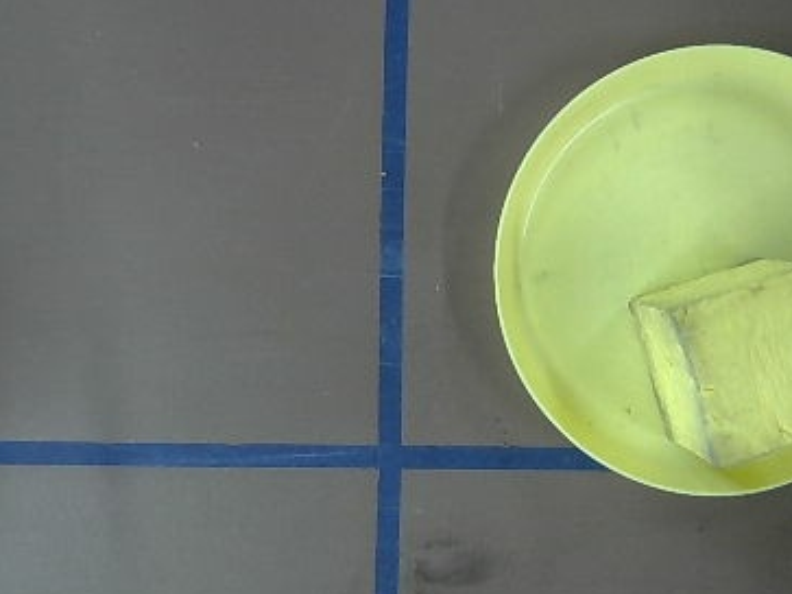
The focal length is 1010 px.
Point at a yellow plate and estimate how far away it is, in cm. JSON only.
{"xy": [701, 160], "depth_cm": 42.7}
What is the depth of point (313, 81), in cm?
42.4
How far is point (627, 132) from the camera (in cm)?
42.5
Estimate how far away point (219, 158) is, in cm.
42.3
